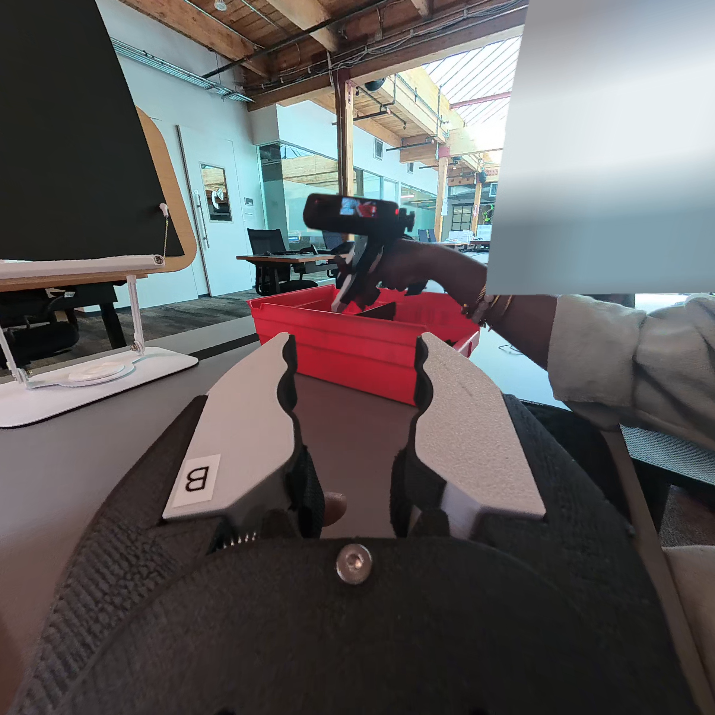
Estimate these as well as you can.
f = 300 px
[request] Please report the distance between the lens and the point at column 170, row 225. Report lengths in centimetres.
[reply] Somewhere near 46.1 cm.
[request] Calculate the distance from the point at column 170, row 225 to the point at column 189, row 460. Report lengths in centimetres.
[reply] I get 51.4 cm.
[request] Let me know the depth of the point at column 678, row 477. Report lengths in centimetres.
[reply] Close to 32.9 cm.
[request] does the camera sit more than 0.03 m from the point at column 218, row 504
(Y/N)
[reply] Y
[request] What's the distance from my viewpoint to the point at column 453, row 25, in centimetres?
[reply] That's 331.4 cm.
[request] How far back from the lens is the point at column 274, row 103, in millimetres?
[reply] About 4751 mm from the camera.
